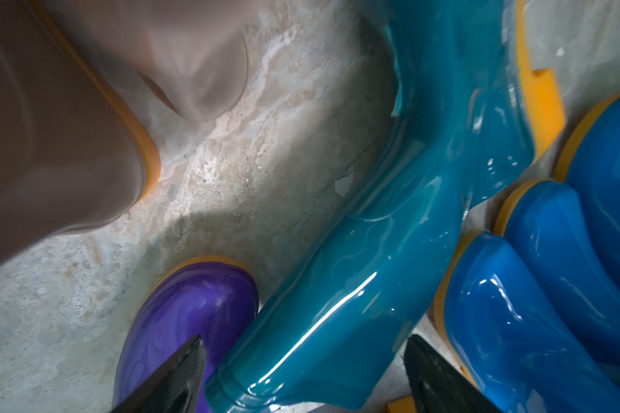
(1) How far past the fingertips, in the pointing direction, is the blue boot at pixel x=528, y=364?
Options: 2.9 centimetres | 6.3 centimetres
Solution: 6.3 centimetres
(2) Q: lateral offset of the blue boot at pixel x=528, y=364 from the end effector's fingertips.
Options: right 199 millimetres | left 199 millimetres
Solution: right 199 millimetres
